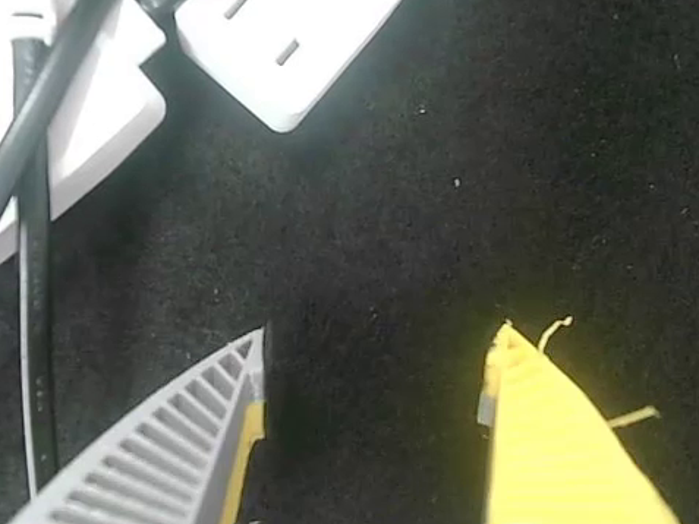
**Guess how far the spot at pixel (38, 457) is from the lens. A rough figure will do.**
11 cm

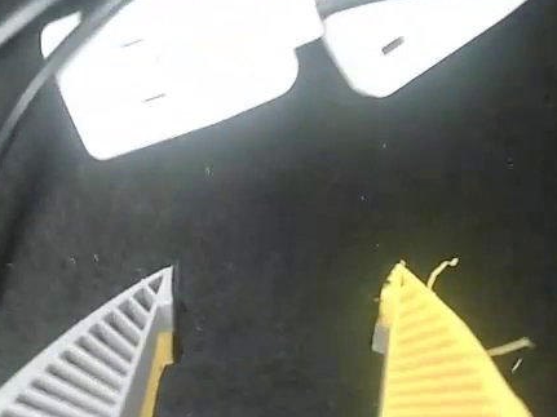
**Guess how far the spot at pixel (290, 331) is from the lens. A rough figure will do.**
17 cm

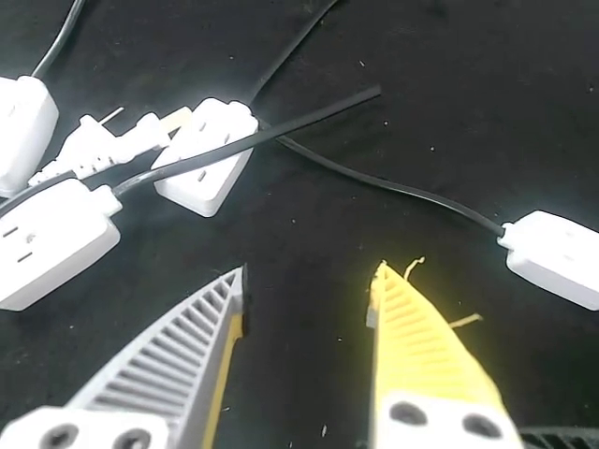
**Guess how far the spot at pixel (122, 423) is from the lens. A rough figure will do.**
7 cm

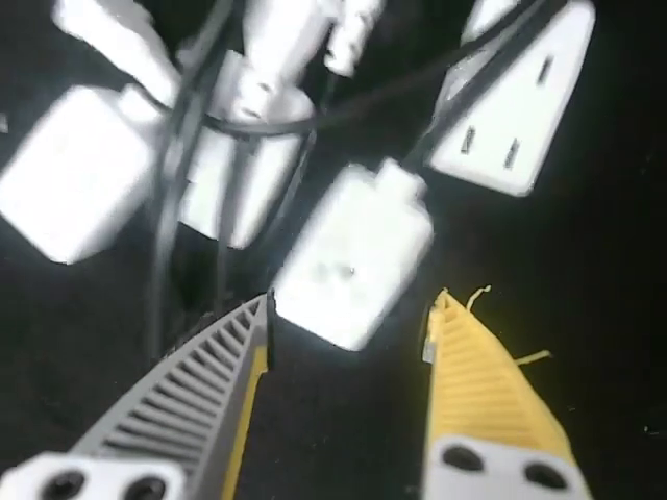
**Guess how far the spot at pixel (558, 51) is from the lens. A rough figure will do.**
12 cm

